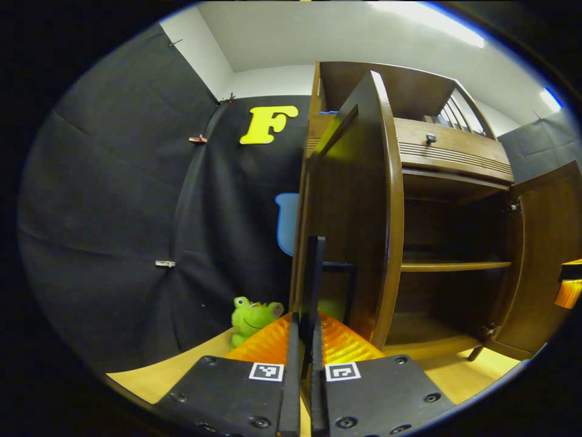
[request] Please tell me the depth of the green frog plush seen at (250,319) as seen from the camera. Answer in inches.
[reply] 17.9 in.
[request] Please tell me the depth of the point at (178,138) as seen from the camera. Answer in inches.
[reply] 32.0 in.
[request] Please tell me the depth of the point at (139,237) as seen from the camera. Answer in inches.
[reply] 24.7 in.
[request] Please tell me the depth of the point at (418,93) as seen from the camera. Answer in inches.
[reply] 22.6 in.
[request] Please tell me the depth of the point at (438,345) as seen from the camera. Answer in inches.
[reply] 12.8 in.
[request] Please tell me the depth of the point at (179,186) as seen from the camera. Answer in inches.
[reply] 34.1 in.
